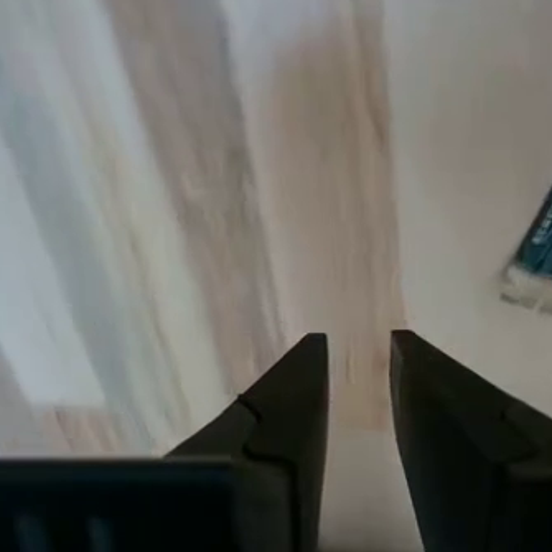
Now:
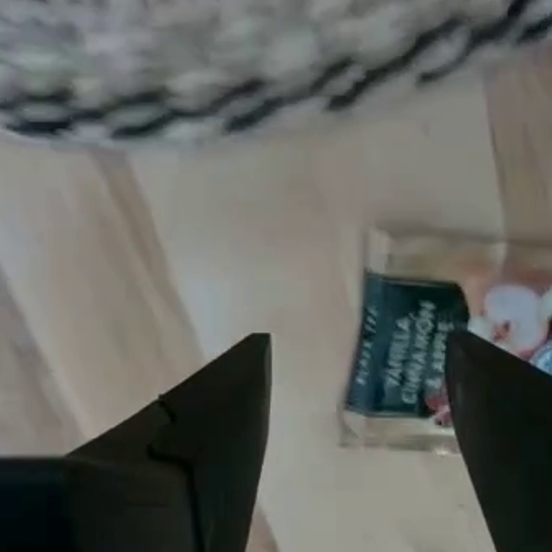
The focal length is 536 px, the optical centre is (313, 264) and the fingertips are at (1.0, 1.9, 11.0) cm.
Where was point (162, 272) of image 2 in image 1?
[380, 102]
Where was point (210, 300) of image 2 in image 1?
[417, 136]
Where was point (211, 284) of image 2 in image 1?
[423, 120]
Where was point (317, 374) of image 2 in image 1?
[498, 222]
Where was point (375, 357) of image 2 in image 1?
out of view
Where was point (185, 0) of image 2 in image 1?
out of view
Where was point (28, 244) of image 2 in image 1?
[266, 55]
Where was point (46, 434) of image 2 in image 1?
[236, 235]
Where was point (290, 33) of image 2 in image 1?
out of view
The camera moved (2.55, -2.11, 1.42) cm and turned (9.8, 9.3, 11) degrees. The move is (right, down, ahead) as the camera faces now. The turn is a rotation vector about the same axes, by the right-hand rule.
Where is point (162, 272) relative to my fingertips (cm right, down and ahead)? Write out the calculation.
Same point in image 1: (380, 102)
Lens distortion: small
With the camera's turn undone = (380, 102) rotated by (-9.8, -9.3, -11) degrees = (270, 197)
Disparity in x = 270 - 162 = 108 px
Pixels from centre = 270 - 313 = -43 px
Depth = (focal length * move right - pixels from centre * move ahead) / disparity = (536 * 2.55 - (-43) * 1.42) / 108 = (1366.8 - (-61.06)) / 108 = 1427.86 / 108 = 13.2 cm
Right of the camera = (x - centre x) * depth / focal length = (162 - 313) * 13.2 / 536 = -3.7 cm
Down from the camera = (y - centre y) * depth / focal length = (272 - 264) * 13.2 / 536 = 0.2 cm
Offset = (right, down, depth) - fingertips = (-3.7, 0.2, 13.2) - (1.0, 1.9, 11.0) = (-4.7, -1.7, 2.2) cm
Between the fingers? no
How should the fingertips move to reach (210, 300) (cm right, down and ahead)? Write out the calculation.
Same point in image 1: (417, 136)
Lens distortion: small
With the camera's turn undone = (417, 136) rotated by (-9.8, -9.3, -11) degrees = (311, 222)
Disparity in x = 311 - 210 = 101 px
Pixels from centre = 311 - 313 = -2 px
Depth = (focal length * move right - pixels from centre * move ahead) / disparity = (536 * 2.55 - (-2) * 1.42) / 101 = (1366.8 - (-2.84)) / 101 = 1369.64 / 101 = 13.6 cm
Right of the camera = (x - centre x) * depth / focal length = (210 - 313) * 13.6 / 536 = -2.6 cm
Down from the camera = (y - centre y) * depth / focal length = (300 - 264) * 13.6 / 536 = 0.9 cm
Offset = (right, down, depth) - fingertips = (-2.6, 0.9, 13.6) - (1.0, 1.9, 11.0) = (-3.6, -1.0, 2.6) cm
Between the fingers? no
